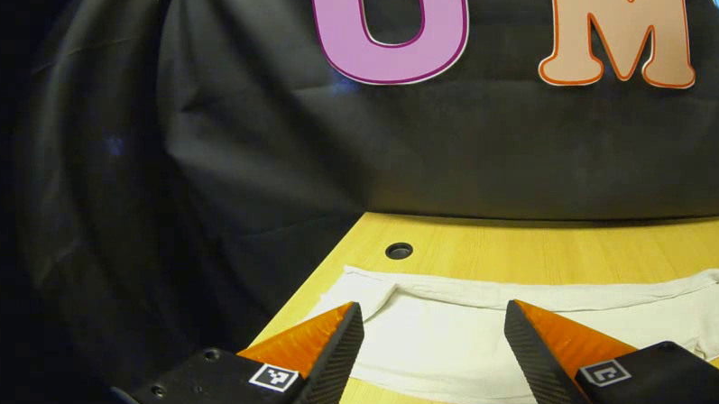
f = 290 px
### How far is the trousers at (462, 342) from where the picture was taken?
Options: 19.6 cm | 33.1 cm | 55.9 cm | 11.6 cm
33.1 cm

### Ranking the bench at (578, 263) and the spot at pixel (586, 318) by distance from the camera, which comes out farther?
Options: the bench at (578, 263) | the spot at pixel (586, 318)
the bench at (578, 263)

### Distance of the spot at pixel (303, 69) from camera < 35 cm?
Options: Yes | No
No

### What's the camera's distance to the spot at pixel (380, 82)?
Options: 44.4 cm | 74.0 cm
44.4 cm

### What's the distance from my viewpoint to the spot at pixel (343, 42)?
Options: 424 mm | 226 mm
424 mm

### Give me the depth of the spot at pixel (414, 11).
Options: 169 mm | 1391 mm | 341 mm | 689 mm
341 mm

